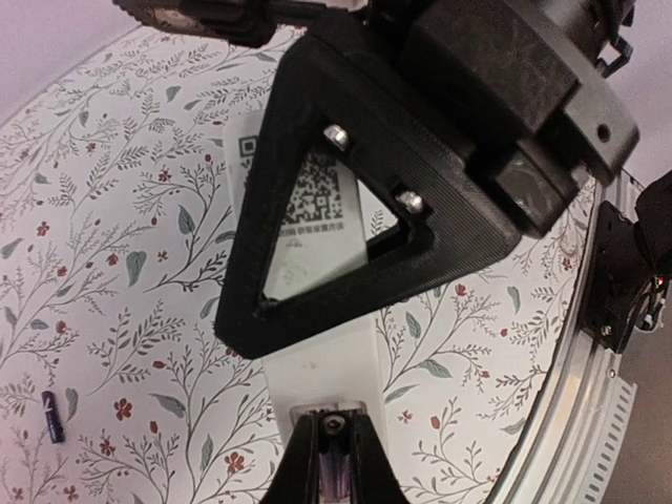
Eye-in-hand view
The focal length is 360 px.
From the lens, the point at (639, 323) is about thirty centimetres away.
When the point at (549, 466) and the point at (215, 134) are compared by distance to the camera, the closer is the point at (549, 466).
The camera sees the point at (465, 473) at a depth of twenty-three centimetres.
From the viewpoint of this photo, the point at (48, 242) is twenty-seven centimetres away.
Straight-line distance, the point at (639, 323) to the point at (465, 473): twenty-seven centimetres.
